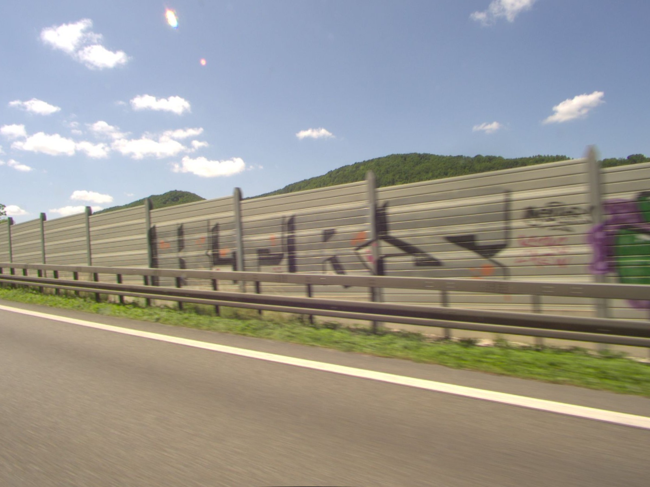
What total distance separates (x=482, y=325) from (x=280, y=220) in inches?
225

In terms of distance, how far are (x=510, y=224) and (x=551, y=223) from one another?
0.66m

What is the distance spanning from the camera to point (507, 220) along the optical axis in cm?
763

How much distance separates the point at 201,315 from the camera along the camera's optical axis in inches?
361

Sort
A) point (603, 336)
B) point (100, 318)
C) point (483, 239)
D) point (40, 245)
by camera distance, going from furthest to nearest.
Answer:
point (40, 245)
point (100, 318)
point (483, 239)
point (603, 336)

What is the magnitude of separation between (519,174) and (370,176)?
9.58ft

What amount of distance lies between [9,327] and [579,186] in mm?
11388

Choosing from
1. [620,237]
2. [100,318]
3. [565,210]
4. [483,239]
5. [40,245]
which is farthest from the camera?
[40,245]

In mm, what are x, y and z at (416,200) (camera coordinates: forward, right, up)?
(8452, 1901, 867)

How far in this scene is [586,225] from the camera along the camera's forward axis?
6.99m

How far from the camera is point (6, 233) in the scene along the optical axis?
65.5 ft

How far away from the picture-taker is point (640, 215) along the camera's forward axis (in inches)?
263

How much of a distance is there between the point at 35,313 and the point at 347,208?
8505mm

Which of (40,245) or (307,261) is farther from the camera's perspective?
(40,245)

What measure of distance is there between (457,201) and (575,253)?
2176mm

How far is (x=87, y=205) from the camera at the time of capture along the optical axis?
15105 mm

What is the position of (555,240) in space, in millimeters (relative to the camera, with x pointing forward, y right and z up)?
(7262, 4054, 56)

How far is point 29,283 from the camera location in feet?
45.4

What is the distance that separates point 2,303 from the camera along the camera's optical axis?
39.3 feet

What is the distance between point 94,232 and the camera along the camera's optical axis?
14.9 meters

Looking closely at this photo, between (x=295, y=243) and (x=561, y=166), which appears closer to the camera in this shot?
(x=561, y=166)

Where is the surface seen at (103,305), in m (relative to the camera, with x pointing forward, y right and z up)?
(10.56, -6.04, -1.64)

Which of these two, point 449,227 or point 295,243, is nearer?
point 449,227
